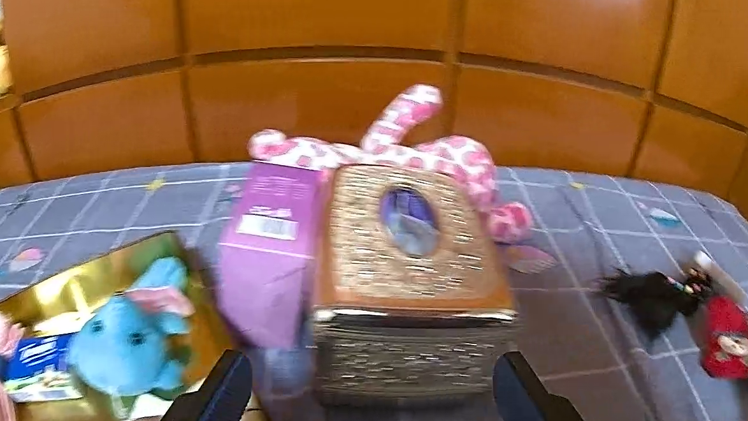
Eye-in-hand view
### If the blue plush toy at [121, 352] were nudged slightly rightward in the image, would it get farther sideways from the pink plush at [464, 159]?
no

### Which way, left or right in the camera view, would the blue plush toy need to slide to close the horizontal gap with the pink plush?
right

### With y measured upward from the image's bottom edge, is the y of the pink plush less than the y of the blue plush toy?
no

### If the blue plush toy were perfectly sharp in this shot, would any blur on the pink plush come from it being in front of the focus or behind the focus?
behind the focus

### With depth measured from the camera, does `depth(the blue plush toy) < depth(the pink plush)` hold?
yes

